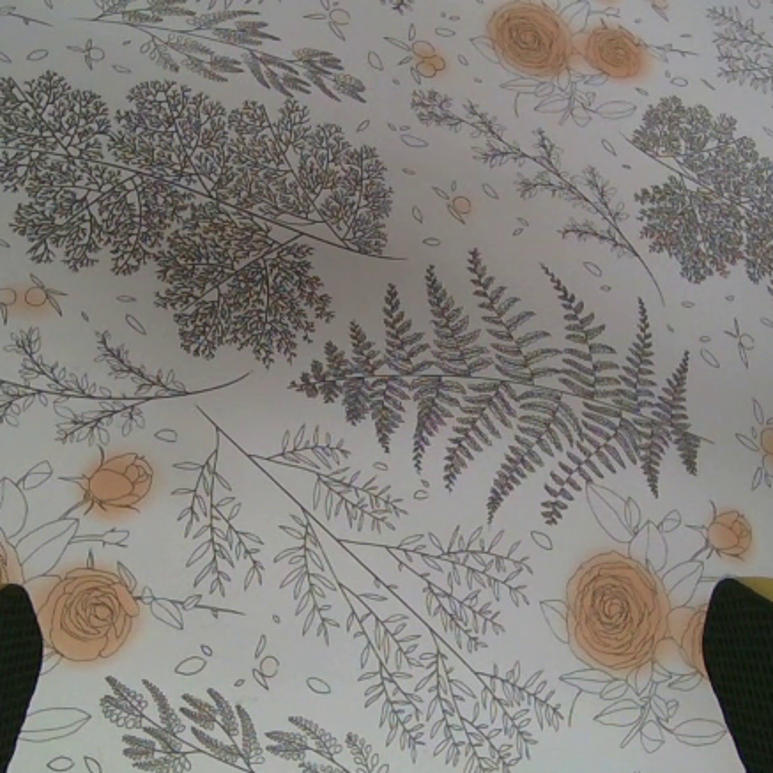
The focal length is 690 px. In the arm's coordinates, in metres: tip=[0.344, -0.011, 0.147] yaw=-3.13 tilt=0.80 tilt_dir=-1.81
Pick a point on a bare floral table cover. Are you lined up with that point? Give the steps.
Bare floral table cover: at (359, 315)
Where the gripper would land if lowered vertically: (266, 598)
Gap right in the image ≈ 0.030 m
Gap up in the image ≈ 0.097 m
Image right, in the arm's axes = (cos(yaw), sin(yaw)) = (cos(-3.13), sin(-3.13)) = (-1.000, -0.012)
Image up, in the arm's axes = (-sin(yaw), cos(yaw)) = (0.012, -1.000)
Move = gap right × image right + gap up × image up = 0.030 × (-1.000, -0.012) + 0.097 × (0.012, -1.000) = (-0.029, -0.097) m
New position = tip + move = (0.344, -0.011) + (-0.029, -0.097) = (0.315, -0.108) m
Distance to move = √((-0.029)² + (-0.097)²) = 0.101 m
Lined up (within 0.02 m)? 0.101 ≥ 0.02, so no
